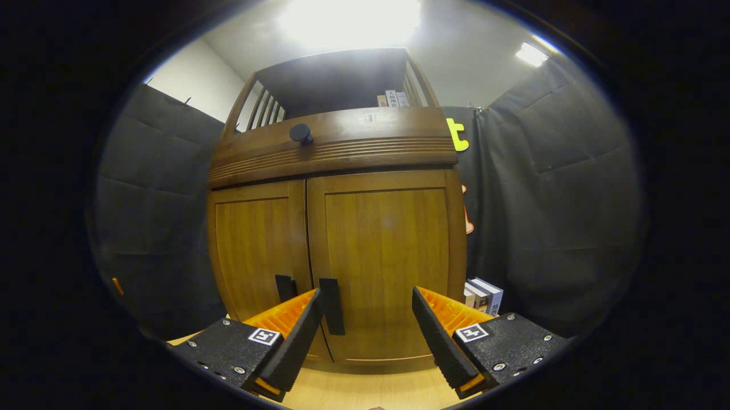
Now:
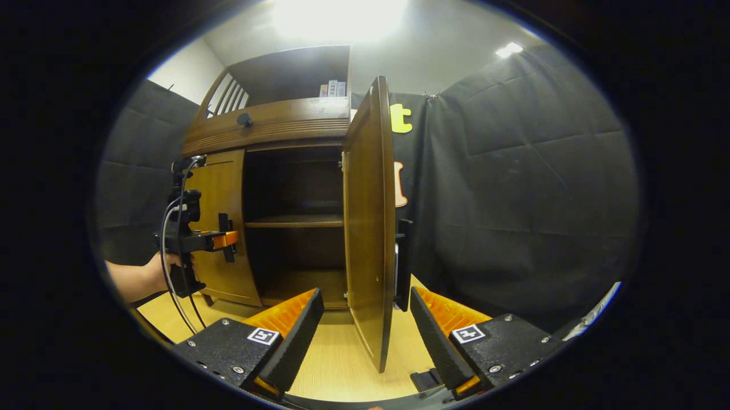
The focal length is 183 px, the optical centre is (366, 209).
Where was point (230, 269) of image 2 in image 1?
hidden
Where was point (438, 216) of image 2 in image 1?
[509, 241]
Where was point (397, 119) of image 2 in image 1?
[454, 135]
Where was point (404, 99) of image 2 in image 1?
[452, 113]
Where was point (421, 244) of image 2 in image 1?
[488, 270]
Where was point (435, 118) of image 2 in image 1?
[491, 133]
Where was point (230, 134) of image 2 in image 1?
[275, 156]
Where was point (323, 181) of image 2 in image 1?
hidden
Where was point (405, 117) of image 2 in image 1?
[459, 133]
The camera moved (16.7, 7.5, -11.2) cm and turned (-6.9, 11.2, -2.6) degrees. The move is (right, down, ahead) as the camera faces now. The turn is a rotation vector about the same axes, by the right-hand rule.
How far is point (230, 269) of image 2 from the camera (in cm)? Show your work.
Same point in image 1: hidden, so can't triangulate
Estimated depth ≈ 41.0 cm
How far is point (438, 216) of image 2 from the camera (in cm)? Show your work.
Same point in image 1: (509, 241)
Lens distortion: too large to triangulate
Estimated depth ≈ 97.1 cm
